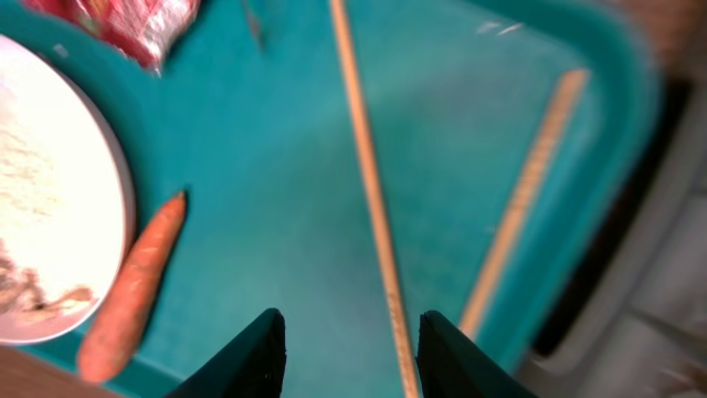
Operator: Estimate how far the teal tray at (232, 127) sits to the left or right of the gripper tips. [mm] A rough figure will do.
Robot: left by 66 mm
Operator: Side offset from my fingertips to the red wrapper at (140, 25)? [mm] A rough figure will do.
Robot: left by 107 mm
Operator: Distance the end effector must still advance to draw even with the white bowl at (74, 255)? [mm] A rough figure will do.
Robot: 112 mm
Operator: How far is the white bowl at (74, 255) displaced sideways from the gripper fingers? [mm] A rough figure will do.
Robot: left by 172 mm
Operator: At what distance from the camera does the red wrapper at (140, 25) appear? [mm] A rough figure will do.
Robot: 180 mm
